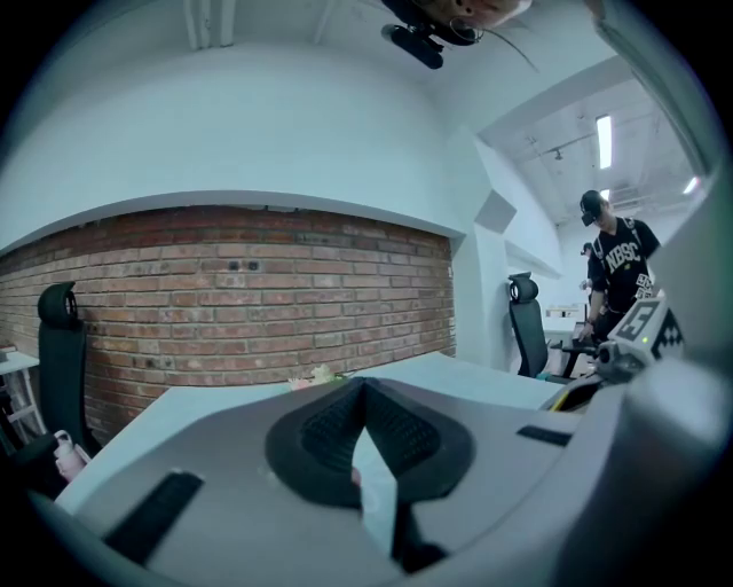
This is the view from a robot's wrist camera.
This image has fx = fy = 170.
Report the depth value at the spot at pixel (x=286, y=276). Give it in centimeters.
61
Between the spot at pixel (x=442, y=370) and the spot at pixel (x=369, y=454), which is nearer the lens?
spot at pixel (x=369, y=454)
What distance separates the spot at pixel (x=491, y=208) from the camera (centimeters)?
81
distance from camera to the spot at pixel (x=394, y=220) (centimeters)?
76
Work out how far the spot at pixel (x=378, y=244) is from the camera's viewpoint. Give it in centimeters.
79
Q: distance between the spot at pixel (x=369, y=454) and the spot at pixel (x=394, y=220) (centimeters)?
82
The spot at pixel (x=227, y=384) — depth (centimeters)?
48
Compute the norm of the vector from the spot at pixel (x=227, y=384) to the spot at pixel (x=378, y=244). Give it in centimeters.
85
